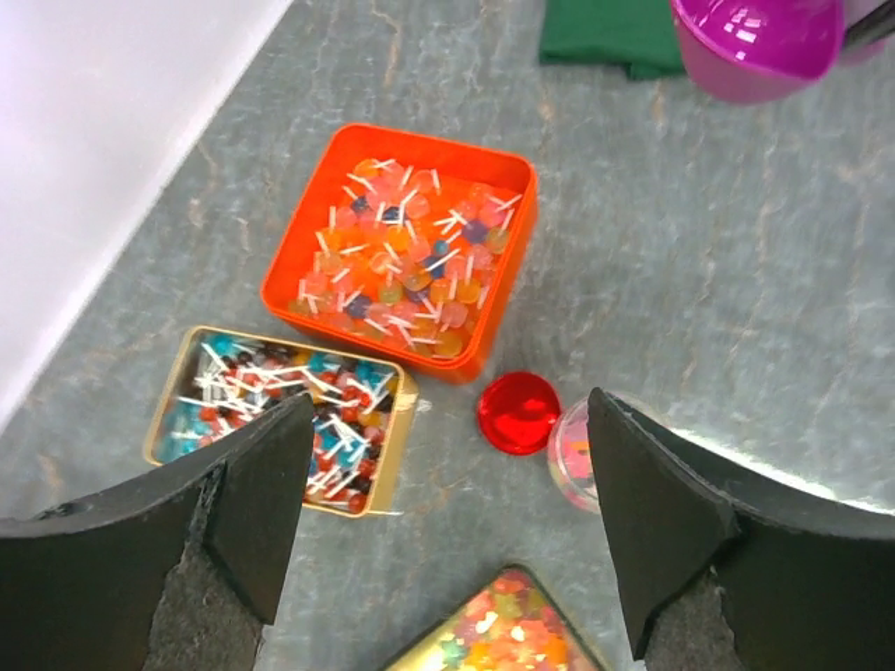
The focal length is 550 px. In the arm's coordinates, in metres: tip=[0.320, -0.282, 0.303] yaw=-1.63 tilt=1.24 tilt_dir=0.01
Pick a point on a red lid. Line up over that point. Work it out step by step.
Red lid: at (518, 411)
Spot straight below the gripper: (522, 491)
Gap right in the image ≈ 0.000 m
Gap up in the image ≈ 0.059 m
Image right, in the arm's axes = (cos(yaw), sin(yaw)) = (cos(-1.63), sin(-1.63)) = (-0.059, -0.998)
Image up, in the arm's axes = (-sin(yaw), cos(yaw)) = (0.998, -0.059)
Move = gap right × image right + gap up × image up = 0.000 × (-0.059, -0.998) + 0.059 × (0.998, -0.059) = (0.059, -0.003) m
Target = tip + move = (0.320, -0.282) + (0.059, -0.003) = (0.379, -0.285) m
Distance to move = √(0.059² + (-0.003)²) = 0.059 m
Already lined up (within 0.02 m)? 0.059 ≥ 0.02, so no
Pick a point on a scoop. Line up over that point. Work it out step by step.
Scoop: at (750, 52)
Spot straight below the gripper: (522, 491)
Gap right in the image ≈ 0.114 m
Gap up in the image ≈ 0.146 m
Image right, in the arm's axes = (cos(yaw), sin(yaw)) = (cos(-1.63), sin(-1.63)) = (-0.059, -0.998)
Image up, in the arm's axes = (-sin(yaw), cos(yaw)) = (0.998, -0.059)
Move = gap right × image right + gap up × image up = 0.114 × (-0.059, -0.998) + 0.146 × (0.998, -0.059) = (0.139, -0.122) m
Target = tip + move = (0.320, -0.282) + (0.139, -0.122) = (0.459, -0.404) m
Distance to move = √(0.139² + (-0.122)²) = 0.185 m
Already lined up (within 0.02 m)? 0.185 ≥ 0.02, so no
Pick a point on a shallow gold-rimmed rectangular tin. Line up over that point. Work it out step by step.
Shallow gold-rimmed rectangular tin: at (188, 357)
Spot straight below the gripper: (522, 491)
Gap right in the image ≈ -0.276 m
Gap up in the image ≈ 0.110 m
Image right, in the arm's axes = (cos(yaw), sin(yaw)) = (cos(-1.63), sin(-1.63)) = (-0.059, -0.998)
Image up, in the arm's axes = (-sin(yaw), cos(yaw)) = (0.998, -0.059)
Move = gap right × image right + gap up × image up = -0.276 × (-0.059, -0.998) + 0.110 × (0.998, -0.059) = (0.126, 0.269) m
Target = tip + move = (0.320, -0.282) + (0.126, 0.269) = (0.446, -0.013) m
Distance to move = √(0.126² + 0.269²) = 0.297 m
Already lined up (within 0.02 m)? 0.297 ≥ 0.02, so no
